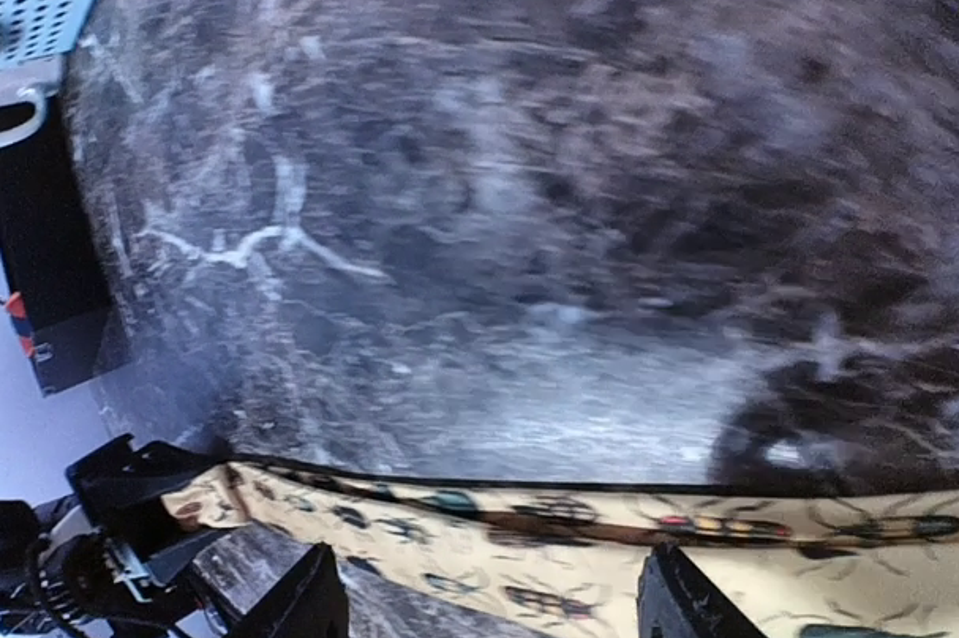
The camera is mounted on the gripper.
Query: How far to the side of the end effector does the fabric at (876, 583) lie?
a) 75 millimetres right
b) 75 millimetres left
Result: a) 75 millimetres right
